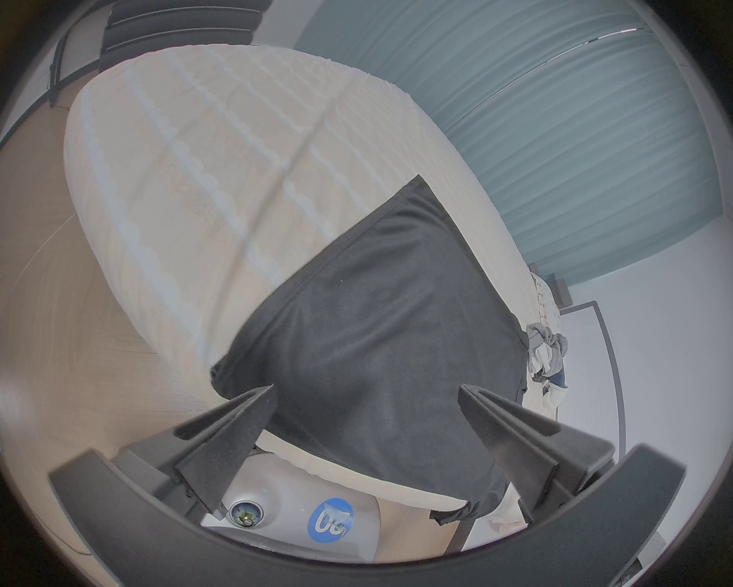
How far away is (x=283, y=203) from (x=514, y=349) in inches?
23.70

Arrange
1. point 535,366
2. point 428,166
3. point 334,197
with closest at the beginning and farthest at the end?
point 334,197, point 428,166, point 535,366

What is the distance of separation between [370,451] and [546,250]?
2.032 m

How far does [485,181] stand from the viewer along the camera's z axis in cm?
126.2

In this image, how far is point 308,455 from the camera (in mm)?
132

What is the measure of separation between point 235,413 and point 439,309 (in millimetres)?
259

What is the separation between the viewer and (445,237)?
35.2 centimetres

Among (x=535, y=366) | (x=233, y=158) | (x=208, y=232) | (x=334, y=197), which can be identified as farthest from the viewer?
(x=535, y=366)

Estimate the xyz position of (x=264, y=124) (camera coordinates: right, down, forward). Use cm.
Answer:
(-12.4, -20.6, 17.9)

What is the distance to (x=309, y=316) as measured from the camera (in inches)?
6.09

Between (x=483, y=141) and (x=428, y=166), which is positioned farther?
(x=483, y=141)

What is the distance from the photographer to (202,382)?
0.327 ft

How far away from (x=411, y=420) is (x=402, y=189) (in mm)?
335

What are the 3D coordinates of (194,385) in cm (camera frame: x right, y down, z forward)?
(-11.1, 5.9, 9.6)

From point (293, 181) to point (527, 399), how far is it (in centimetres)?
80.1

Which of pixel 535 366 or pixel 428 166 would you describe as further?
pixel 535 366

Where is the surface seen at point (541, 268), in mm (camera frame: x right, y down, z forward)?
(1630, -228, 1466)

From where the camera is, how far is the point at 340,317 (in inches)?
6.76

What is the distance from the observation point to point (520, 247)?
145.6cm

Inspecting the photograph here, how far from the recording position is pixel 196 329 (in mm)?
106

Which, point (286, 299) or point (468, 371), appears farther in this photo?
point (468, 371)

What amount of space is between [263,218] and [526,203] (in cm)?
181.8

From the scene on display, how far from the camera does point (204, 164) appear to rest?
0.128 meters
